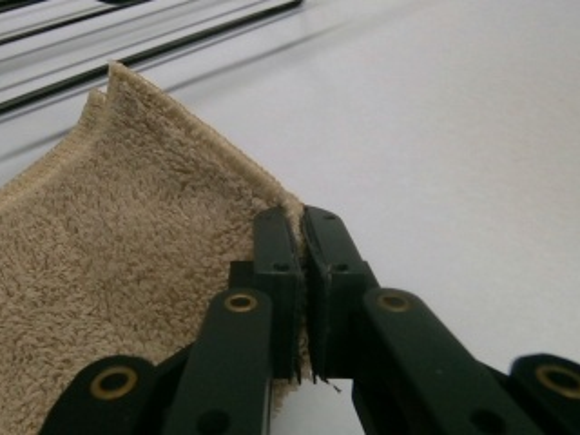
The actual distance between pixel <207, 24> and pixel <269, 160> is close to 98 millimetres.
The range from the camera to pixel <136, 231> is 136 millimetres.
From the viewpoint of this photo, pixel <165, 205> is 139 millimetres away.
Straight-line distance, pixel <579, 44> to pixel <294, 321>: 302 millimetres.
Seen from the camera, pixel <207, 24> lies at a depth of 220 millimetres.
